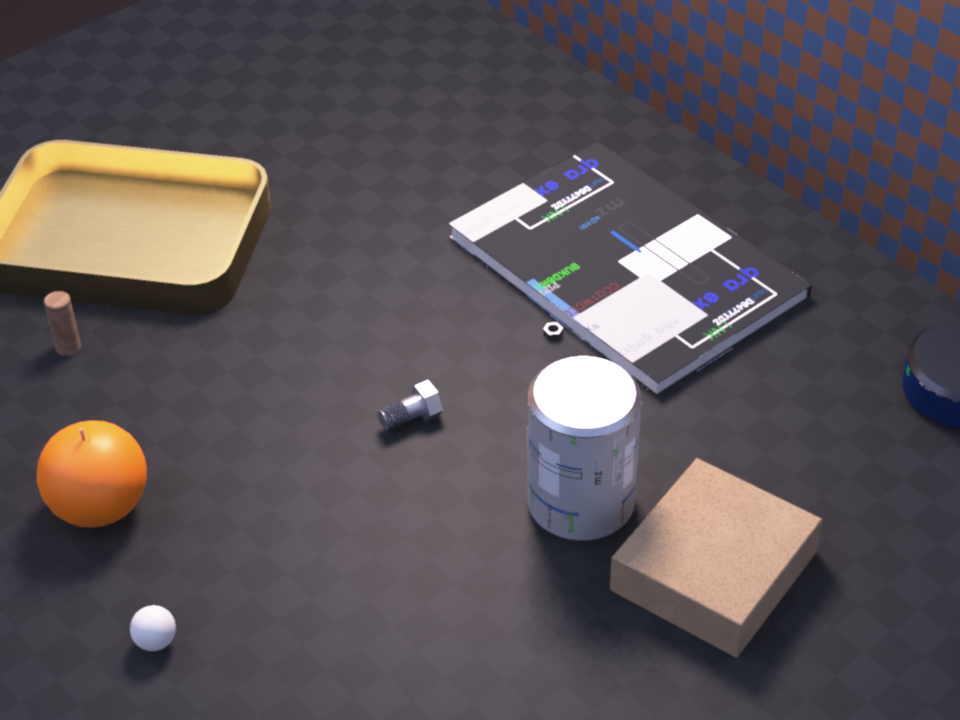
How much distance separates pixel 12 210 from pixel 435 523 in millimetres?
487

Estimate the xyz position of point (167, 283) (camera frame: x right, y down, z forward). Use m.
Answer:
(-0.239, -0.059, 1.362)

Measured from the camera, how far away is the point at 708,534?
1168 mm

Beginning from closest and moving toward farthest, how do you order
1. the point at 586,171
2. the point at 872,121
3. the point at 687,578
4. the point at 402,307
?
the point at 687,578 < the point at 402,307 < the point at 586,171 < the point at 872,121

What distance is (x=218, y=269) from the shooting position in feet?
4.645

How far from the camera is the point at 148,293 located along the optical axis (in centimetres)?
137.3

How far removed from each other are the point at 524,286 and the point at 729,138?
0.462 metres

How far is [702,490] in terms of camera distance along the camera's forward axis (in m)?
1.196

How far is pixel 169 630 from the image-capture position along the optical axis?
3.731ft

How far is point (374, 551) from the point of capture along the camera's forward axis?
120.7cm

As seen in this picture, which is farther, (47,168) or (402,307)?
(47,168)

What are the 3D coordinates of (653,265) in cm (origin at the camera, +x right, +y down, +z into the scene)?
(13.6, -7.4, 139.3)

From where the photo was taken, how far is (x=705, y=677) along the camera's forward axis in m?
1.128

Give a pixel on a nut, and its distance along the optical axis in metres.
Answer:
(553,334), 1.350 metres

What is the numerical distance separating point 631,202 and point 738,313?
0.154m

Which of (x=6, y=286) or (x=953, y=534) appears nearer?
(x=953, y=534)

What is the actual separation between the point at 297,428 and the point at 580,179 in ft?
1.129

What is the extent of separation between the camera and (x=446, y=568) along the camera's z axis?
1196 millimetres

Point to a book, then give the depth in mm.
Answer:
(630, 266), 1392 mm
